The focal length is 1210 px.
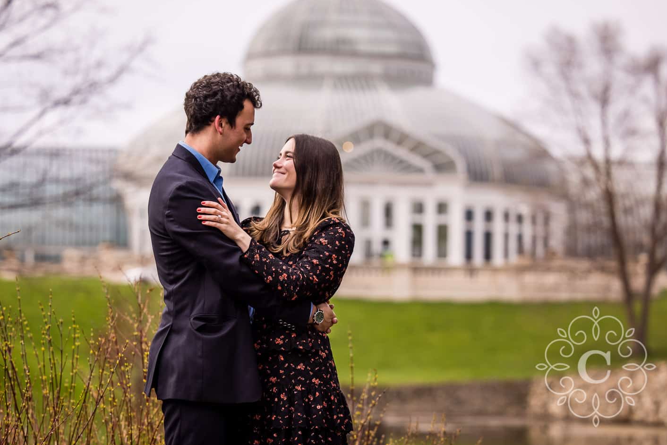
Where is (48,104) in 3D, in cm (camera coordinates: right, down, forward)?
(-325, -135, 1390)

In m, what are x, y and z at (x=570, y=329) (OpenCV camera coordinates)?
(6.75, 3.04, 34.50)

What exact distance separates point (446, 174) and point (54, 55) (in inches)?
1708

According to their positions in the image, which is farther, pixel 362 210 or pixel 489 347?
pixel 362 210

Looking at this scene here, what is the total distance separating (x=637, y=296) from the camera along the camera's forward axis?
38111mm

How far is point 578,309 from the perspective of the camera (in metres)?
38.4

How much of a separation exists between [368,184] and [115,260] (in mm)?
14817

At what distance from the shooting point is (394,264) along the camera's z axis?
4096 cm

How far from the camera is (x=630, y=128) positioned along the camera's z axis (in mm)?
31546

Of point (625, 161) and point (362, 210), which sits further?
point (362, 210)

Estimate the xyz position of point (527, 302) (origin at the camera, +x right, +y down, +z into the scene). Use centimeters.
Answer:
(634, 260, 3969)

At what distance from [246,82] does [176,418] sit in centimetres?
135

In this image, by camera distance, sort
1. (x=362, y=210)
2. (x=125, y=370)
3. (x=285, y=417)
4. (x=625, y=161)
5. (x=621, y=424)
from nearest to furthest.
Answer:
1. (x=285, y=417)
2. (x=125, y=370)
3. (x=621, y=424)
4. (x=625, y=161)
5. (x=362, y=210)

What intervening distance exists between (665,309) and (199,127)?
35.9 m

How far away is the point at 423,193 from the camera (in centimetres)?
5666

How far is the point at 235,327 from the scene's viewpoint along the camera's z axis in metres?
4.62

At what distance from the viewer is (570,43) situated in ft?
107

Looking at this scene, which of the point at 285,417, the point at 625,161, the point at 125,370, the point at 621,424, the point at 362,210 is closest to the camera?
the point at 285,417

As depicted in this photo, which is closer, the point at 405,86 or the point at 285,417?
the point at 285,417

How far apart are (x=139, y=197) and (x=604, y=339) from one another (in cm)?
3227

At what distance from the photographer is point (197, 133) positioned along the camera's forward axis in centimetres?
485

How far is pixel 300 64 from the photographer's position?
214 ft

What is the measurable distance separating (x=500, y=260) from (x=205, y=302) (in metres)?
55.8
